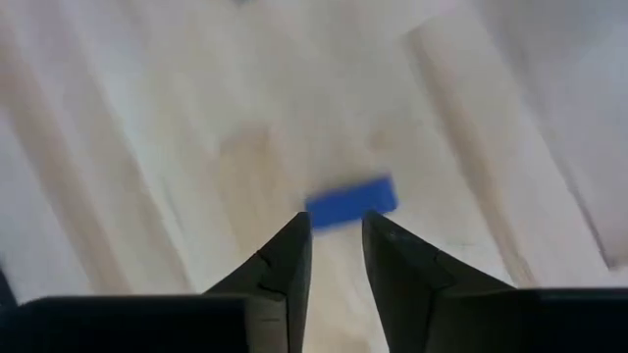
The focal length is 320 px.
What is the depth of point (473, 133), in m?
0.166
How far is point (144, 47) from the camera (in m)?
0.195
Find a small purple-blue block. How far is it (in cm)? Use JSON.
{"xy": [350, 200], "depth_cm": 18.1}
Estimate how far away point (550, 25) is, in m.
0.154
